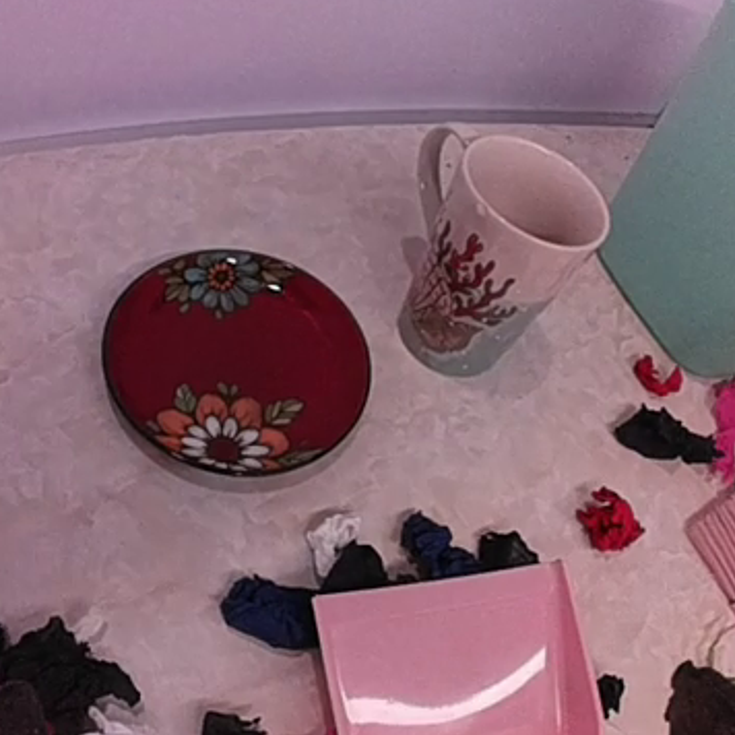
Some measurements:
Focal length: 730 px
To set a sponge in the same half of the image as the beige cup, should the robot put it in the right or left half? Right.
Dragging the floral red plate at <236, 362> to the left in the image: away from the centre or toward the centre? Away from the centre.
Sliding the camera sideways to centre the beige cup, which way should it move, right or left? Right.
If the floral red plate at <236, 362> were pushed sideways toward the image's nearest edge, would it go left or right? Left.
